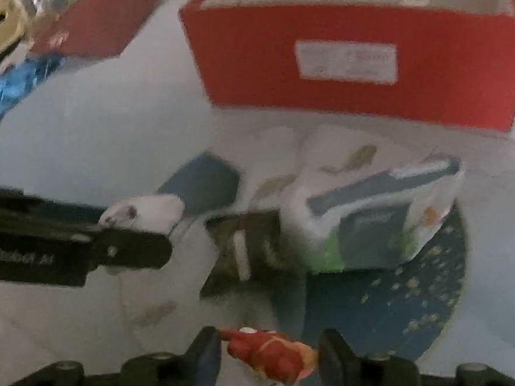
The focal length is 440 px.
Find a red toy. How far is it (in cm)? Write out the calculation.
Location: (272, 355)
Edge pixels: (256, 373), (274, 332)
Apparent span = sqrt((274 - 256)^2 + (373 - 332)^2) = 45 px
True span ≈ 1.5 cm
Depth = focal length * true span / apparent span = 440 * 1.5 / 45 = 14.7 cm
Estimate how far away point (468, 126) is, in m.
0.334
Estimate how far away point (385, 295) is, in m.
0.261
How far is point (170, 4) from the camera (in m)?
0.646
